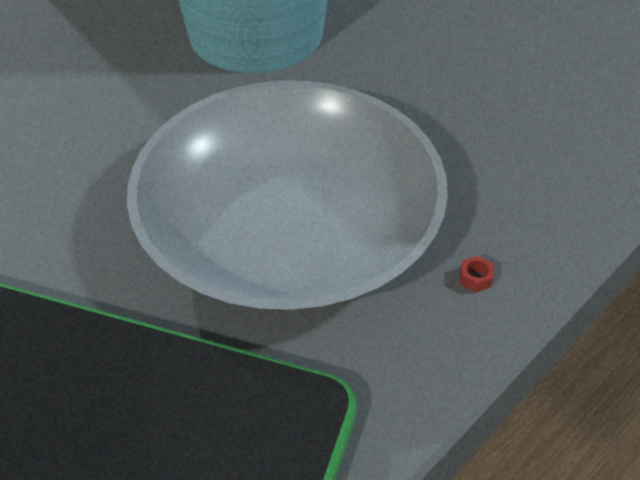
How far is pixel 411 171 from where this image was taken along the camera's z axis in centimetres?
29.0

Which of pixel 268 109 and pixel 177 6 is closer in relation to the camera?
pixel 268 109

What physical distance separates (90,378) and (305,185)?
0.098 metres

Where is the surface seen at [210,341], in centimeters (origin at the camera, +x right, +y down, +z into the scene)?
(-3.1, 2.9, 25.2)

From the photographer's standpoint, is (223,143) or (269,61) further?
(269,61)

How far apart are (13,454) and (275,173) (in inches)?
4.92

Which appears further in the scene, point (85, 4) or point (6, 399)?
point (85, 4)

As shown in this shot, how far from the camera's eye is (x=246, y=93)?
1.008ft

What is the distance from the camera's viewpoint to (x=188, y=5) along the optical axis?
1.079 feet

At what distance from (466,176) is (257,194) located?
73 mm

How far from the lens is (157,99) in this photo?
0.333 m

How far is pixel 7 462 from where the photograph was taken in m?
0.226

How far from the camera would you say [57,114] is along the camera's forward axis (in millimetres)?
327

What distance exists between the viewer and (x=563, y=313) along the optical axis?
0.267m

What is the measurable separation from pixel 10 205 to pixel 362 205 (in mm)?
118

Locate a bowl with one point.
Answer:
[287,195]

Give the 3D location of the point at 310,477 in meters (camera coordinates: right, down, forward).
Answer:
(-0.002, 0.060, 0.223)

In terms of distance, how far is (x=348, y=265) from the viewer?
273 millimetres
